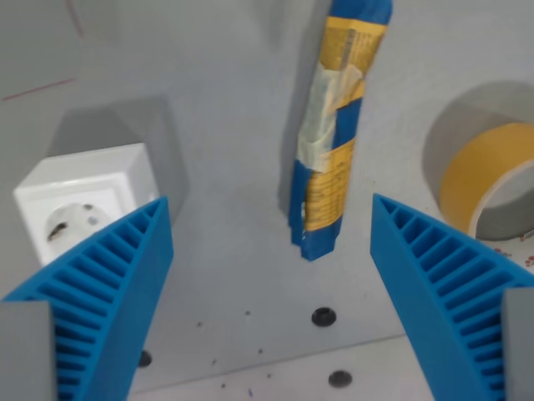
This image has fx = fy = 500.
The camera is 12 inches above the work surface.
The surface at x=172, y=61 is 0 inches above the work surface.
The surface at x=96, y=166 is 1 inch above the work surface.
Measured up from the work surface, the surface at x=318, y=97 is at 1 inch.
